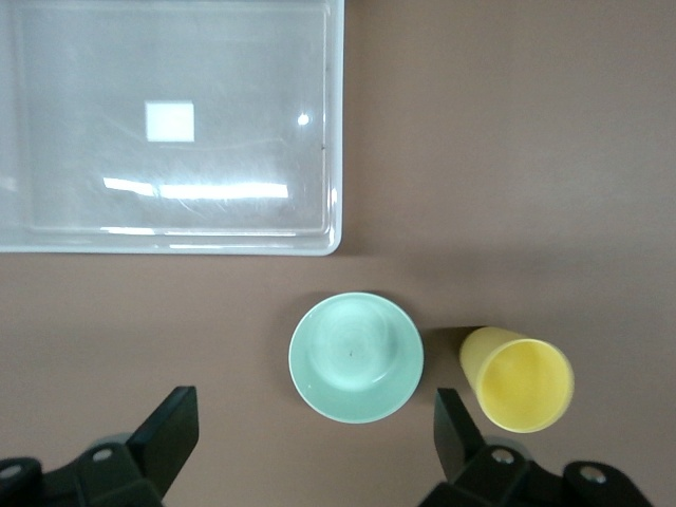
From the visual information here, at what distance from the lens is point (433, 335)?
401 mm

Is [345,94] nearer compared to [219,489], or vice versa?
[345,94]

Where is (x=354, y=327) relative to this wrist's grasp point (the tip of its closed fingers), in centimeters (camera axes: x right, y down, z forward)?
(2.3, 0.5, 23.1)

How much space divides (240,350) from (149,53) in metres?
0.294

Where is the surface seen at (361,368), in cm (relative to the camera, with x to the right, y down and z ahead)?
(2.0, 10.7, 39.8)

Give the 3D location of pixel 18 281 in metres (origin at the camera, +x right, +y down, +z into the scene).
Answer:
(-0.313, 0.023, 0.393)

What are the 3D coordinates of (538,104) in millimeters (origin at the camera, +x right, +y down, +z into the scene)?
(187, -146, 386)

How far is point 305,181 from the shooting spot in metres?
0.390

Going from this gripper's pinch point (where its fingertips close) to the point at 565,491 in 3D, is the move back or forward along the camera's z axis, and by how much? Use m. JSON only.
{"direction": "back", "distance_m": 0.069}

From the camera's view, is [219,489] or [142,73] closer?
[142,73]

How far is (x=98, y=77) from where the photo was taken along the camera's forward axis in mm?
381

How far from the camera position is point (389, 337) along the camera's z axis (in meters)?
0.395

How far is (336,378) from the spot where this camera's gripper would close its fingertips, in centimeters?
23.8

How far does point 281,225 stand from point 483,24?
0.878 feet

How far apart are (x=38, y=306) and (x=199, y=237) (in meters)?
0.172

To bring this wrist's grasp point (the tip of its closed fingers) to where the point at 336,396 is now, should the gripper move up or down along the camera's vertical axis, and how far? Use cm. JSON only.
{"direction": "down", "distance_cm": 6.8}

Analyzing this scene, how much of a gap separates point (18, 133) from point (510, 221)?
475mm

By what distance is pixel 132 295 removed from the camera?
39.5cm

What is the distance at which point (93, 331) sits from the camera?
397mm

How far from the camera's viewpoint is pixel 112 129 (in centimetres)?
38.5

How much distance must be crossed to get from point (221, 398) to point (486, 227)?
308 mm

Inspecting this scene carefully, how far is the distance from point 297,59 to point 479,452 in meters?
0.370

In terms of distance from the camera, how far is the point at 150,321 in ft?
1.302

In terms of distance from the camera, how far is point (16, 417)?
0.402m
